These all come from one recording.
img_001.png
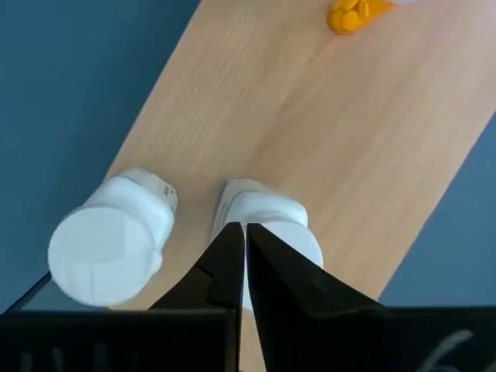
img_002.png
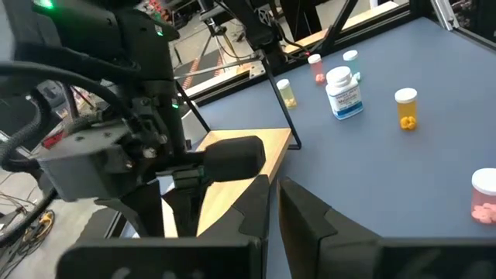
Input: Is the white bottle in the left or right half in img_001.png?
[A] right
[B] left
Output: B
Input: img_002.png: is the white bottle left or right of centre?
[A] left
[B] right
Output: B
